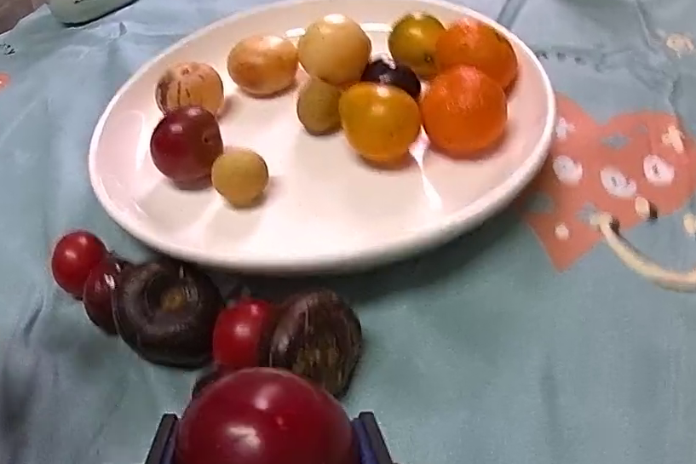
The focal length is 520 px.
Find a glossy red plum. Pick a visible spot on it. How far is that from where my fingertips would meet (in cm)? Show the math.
Where the fingertips would meet: at (276, 441), depth: about 12.9 cm
Glossy red plum: at (267, 458), depth: about 9.2 cm
Forward = object depth - fingertip depth = 9.2 - 12.9 = -3.7 cm
Right of the fingertips: about -0.2 cm
Down from the fingertips: about -0.7 cm
Straight-line distance = sqrt(forward^2 + right^2 + down^2) = sqrt((-3.7)^2 + (-0.2)^2 + (-0.7)^2) = 3.8 cm
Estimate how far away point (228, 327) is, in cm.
19.3
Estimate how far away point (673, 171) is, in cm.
21.5
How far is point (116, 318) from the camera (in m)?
0.207
